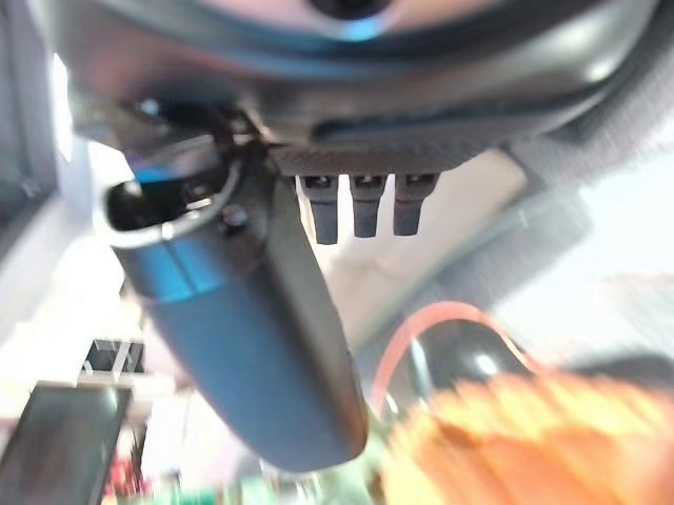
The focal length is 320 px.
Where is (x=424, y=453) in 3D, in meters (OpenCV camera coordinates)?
(0.040, 0.086, 0.143)

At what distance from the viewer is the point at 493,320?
22.4cm

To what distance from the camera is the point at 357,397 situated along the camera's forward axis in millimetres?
93

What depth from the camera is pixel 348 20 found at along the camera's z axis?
0.129 feet

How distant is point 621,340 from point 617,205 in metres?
0.07

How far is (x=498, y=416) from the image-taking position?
13.3 cm

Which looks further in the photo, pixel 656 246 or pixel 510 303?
pixel 510 303

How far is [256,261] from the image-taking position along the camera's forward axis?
55mm

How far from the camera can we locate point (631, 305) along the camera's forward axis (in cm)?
15.4

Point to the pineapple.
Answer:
[506, 442]

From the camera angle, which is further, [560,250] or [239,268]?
[560,250]

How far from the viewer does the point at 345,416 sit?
8.3 centimetres

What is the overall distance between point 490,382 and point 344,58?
0.762 feet

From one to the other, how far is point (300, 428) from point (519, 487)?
0.09 metres

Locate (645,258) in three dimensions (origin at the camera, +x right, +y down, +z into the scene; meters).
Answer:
(0.148, -0.002, 0.152)

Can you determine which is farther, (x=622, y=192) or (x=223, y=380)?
(x=622, y=192)

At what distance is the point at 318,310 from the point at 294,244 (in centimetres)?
1.7

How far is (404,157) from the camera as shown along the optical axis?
71mm
